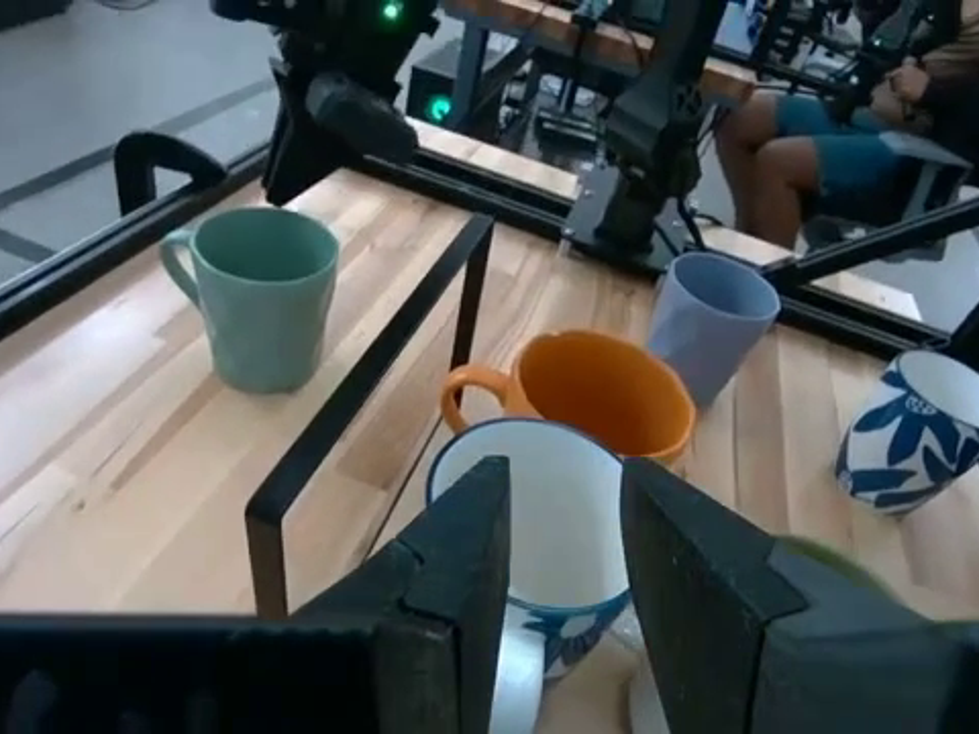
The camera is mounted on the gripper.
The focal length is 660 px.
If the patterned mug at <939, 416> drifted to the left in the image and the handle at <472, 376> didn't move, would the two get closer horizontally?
yes

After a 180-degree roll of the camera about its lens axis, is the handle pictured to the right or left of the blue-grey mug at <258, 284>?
left

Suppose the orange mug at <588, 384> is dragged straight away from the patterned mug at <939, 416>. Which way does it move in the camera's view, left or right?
left

